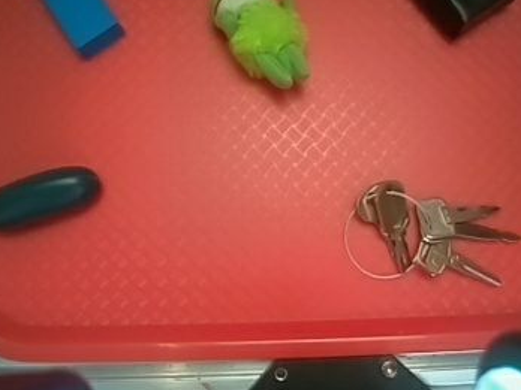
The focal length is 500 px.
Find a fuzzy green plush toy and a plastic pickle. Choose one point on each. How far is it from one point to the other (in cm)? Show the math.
Fuzzy green plush toy: pixel (261, 30), depth ≈ 26.1 cm
Plastic pickle: pixel (39, 197), depth ≈ 26.7 cm
Gap in the image plane ≈ 15.1 cm
Depth gap = 26.7 − 26.1 = 0.6 cm
Total distance = √(gap in the image plane² + depth gap²) = √(15.1² + 0.6²) = 15.1 cm
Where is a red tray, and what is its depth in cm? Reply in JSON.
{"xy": [279, 322], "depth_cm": 28.7}
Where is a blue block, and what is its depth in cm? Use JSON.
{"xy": [77, 2], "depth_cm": 28.0}
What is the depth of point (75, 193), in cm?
27.0
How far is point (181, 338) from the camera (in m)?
0.274
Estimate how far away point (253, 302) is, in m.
0.287
